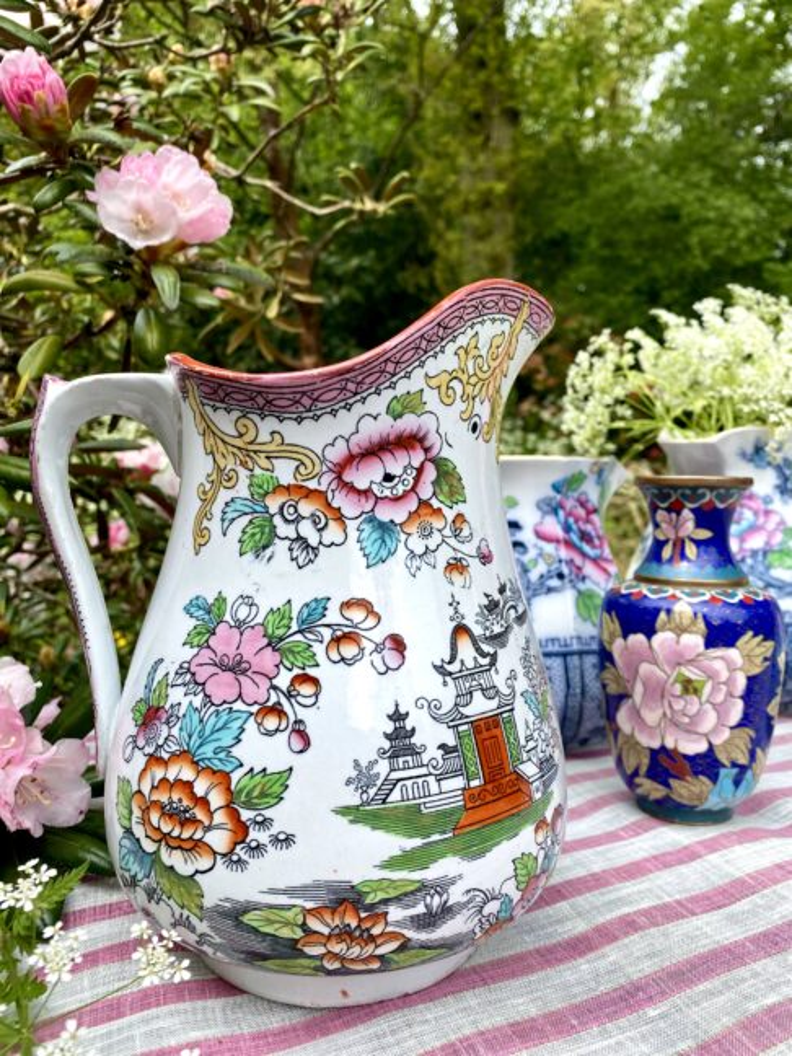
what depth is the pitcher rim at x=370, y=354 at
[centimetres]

36.6 cm

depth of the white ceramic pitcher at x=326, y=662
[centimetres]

36.6 cm

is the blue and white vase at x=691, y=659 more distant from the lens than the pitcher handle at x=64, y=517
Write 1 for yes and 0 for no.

1

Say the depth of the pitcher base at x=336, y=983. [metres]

0.384 m

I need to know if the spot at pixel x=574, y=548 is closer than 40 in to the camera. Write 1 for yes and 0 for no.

1

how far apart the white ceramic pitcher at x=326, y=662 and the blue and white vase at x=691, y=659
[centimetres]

19.0 cm

